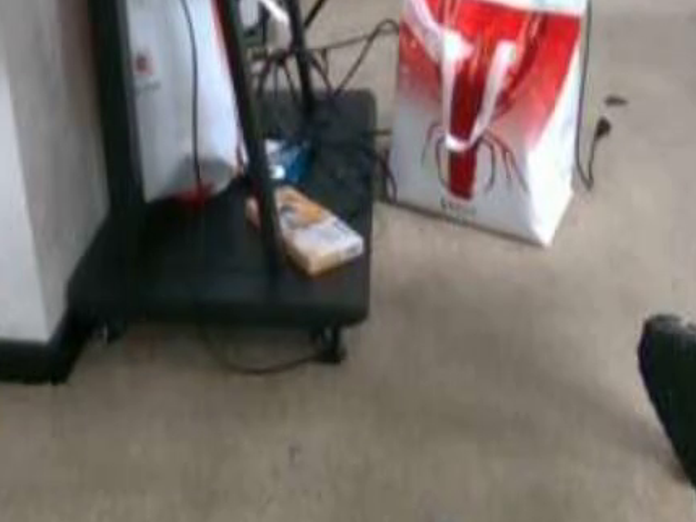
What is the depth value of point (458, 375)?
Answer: 1.051 m
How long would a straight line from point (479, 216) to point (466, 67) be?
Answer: 0.189 m
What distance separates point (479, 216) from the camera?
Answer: 1.333 m
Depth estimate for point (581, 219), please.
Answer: 1.384 m
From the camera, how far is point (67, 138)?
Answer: 1.035 m
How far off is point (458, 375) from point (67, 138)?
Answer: 0.574 m
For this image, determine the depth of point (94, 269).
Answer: 1.076 m
